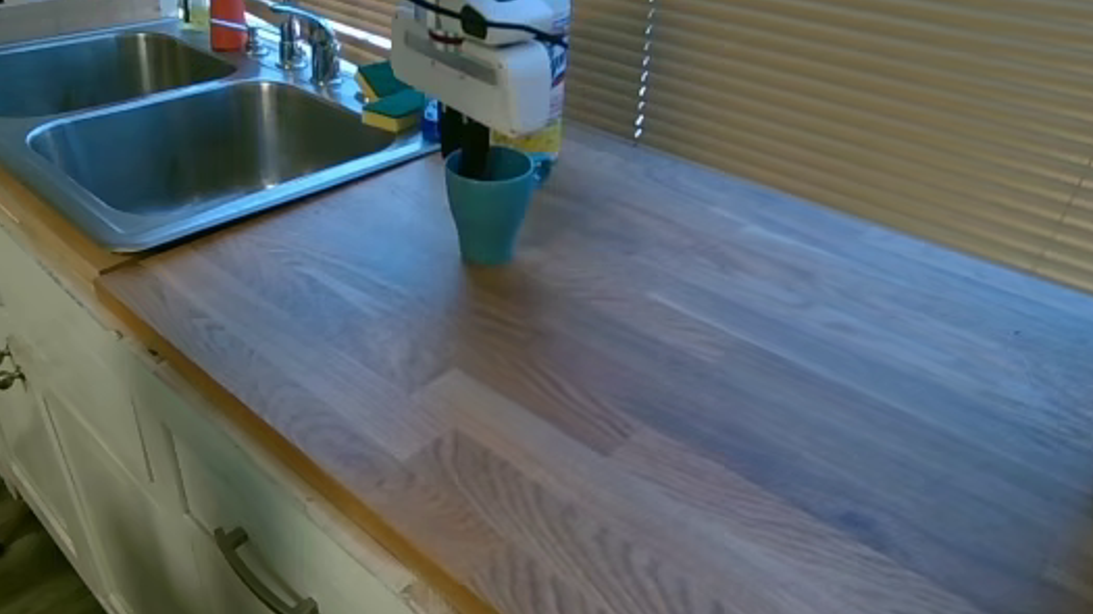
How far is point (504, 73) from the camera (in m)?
0.652
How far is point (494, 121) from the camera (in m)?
0.695
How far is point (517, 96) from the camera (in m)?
0.657
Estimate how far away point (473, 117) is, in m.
0.732
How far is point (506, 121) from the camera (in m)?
0.680
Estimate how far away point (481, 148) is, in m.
0.765
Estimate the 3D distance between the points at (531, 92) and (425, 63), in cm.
13.7
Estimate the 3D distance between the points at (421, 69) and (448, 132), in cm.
6.3
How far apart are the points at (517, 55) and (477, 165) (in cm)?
14.7
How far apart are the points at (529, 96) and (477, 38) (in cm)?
6.2
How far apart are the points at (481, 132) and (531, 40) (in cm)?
11.2
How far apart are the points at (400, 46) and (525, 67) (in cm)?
17.6
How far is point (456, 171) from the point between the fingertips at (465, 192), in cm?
2.4
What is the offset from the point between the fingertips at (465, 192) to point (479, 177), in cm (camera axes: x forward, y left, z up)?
-1.7, -1.4, 1.2
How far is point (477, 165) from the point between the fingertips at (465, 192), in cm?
3.9
